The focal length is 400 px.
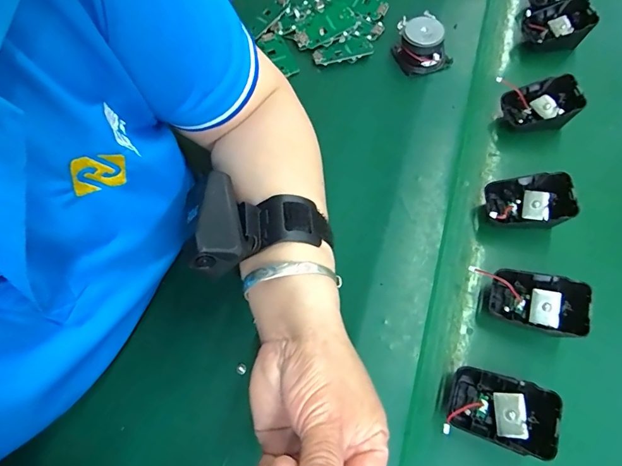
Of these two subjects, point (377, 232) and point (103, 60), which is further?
point (377, 232)

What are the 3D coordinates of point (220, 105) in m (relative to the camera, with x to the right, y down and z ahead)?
(-0.061, -0.089, 0.282)

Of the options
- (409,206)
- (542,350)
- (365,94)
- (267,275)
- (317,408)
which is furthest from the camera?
(365,94)

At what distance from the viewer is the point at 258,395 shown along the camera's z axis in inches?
9.03

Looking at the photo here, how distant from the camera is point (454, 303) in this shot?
321mm

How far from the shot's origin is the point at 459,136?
388 mm

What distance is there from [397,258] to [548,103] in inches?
8.77

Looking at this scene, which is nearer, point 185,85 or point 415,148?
point 185,85

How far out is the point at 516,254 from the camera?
0.344 metres

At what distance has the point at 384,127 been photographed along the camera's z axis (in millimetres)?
399

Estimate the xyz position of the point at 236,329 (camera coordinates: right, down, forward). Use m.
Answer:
(-0.056, 0.075, 0.314)

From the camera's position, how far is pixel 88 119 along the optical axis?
20.2 centimetres

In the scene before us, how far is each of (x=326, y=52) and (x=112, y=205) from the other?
0.294 m

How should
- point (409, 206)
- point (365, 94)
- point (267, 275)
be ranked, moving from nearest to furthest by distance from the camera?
point (267, 275)
point (409, 206)
point (365, 94)

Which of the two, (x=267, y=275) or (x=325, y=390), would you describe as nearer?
(x=325, y=390)

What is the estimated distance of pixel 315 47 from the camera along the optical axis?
1.436 feet

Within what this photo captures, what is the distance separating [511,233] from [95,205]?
1.058 ft

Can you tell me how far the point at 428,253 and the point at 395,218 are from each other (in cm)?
4.2

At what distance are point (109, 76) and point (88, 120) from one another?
0.029 metres

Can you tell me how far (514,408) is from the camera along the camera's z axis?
0.878 ft

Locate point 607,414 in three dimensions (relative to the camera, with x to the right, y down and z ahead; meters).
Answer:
(0.246, 0.151, 0.311)

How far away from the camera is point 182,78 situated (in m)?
0.249

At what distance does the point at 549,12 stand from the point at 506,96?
0.143 metres
